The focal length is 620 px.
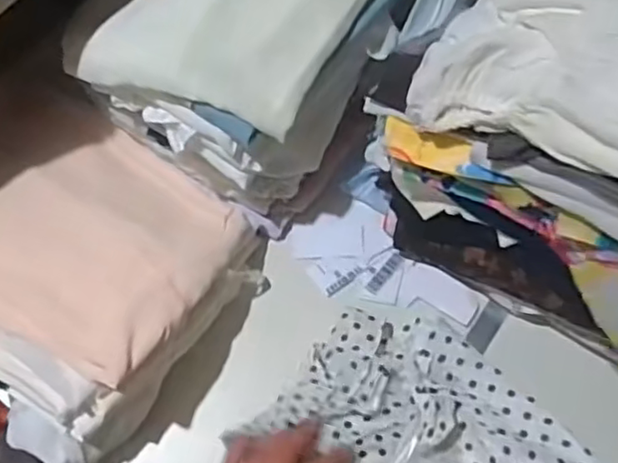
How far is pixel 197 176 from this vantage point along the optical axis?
2.023 ft

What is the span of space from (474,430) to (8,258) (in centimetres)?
42.3

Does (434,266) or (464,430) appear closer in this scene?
(464,430)

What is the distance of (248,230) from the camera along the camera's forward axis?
0.592m

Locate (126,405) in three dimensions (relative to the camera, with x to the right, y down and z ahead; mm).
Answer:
(-153, 145, 516)

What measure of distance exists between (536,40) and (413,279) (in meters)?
0.257

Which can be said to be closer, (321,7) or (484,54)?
(484,54)

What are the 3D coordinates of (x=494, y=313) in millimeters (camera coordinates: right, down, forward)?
(180, 80, 623)

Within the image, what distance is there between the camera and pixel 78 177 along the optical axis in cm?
53.6

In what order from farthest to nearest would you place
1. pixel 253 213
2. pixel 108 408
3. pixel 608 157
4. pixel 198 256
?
pixel 253 213
pixel 198 256
pixel 108 408
pixel 608 157

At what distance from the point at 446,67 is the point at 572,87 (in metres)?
0.087

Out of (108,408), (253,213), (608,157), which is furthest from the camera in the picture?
(253,213)

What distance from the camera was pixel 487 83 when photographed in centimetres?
46.5

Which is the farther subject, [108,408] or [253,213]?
[253,213]

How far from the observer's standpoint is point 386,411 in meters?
0.555

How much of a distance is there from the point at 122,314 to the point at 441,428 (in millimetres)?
279

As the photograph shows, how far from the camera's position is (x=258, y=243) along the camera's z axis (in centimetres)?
62.2

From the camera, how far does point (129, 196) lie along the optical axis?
1.772 ft

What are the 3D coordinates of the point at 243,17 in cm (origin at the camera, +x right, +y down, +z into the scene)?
(-5.6, -18.2, 51.8)

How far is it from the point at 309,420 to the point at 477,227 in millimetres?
222

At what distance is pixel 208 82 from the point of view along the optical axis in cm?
49.6

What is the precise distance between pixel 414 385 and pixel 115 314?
0.269 meters

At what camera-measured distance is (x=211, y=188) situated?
615 mm
